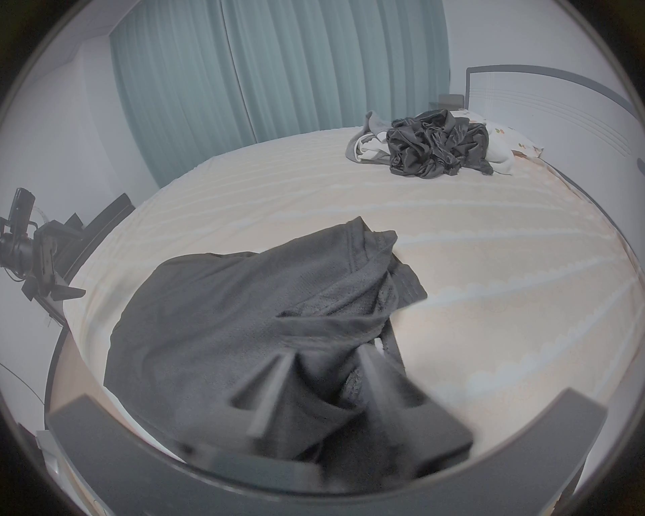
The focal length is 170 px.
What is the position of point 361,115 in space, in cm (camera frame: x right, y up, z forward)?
(31.9, 115.8, 114.0)

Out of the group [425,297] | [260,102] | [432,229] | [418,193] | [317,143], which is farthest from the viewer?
[260,102]

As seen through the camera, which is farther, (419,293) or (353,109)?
(353,109)

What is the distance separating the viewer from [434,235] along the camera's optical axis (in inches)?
7.14

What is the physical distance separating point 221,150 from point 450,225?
6.515ft

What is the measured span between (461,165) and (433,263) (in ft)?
1.171

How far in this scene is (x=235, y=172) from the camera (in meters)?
0.541

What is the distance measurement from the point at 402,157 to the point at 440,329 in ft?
1.008

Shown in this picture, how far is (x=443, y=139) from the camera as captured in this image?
0.296 metres

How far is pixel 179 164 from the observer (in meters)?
1.485

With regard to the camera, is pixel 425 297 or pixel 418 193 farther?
pixel 418 193

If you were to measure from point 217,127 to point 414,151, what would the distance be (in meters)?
1.829

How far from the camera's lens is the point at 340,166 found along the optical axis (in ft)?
1.268

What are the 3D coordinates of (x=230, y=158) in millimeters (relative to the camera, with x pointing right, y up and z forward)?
(-532, 584, 857)

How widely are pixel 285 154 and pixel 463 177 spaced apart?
1.907ft

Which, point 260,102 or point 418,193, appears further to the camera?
point 260,102

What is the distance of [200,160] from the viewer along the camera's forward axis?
4.824 ft

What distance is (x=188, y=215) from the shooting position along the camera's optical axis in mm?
356

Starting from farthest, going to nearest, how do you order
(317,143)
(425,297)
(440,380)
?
(317,143) → (425,297) → (440,380)

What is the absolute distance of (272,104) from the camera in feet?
3.680

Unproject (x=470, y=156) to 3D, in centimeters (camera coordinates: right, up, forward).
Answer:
(35.9, 24.8, 30.2)

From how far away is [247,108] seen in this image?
3.714 feet

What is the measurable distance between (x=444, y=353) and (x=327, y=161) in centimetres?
47.9
